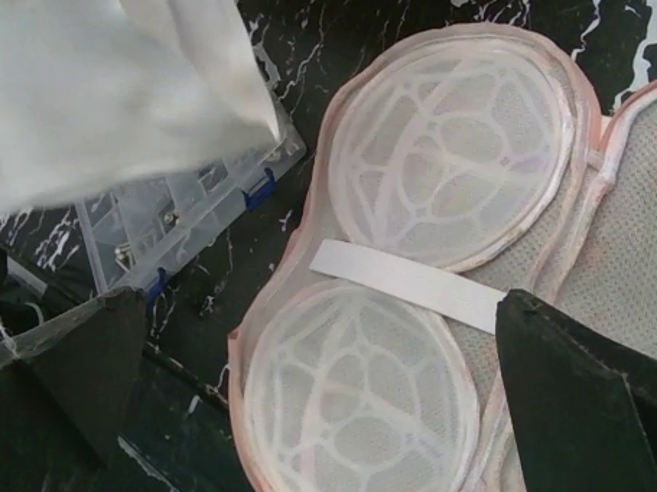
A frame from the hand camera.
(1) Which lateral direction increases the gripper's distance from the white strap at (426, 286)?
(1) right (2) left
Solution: (2) left
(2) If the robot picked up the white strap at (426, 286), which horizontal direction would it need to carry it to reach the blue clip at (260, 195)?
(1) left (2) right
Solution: (1) left
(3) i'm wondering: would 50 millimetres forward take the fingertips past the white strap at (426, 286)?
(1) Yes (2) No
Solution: (2) No
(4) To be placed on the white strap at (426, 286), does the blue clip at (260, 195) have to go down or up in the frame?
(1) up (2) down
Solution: (2) down
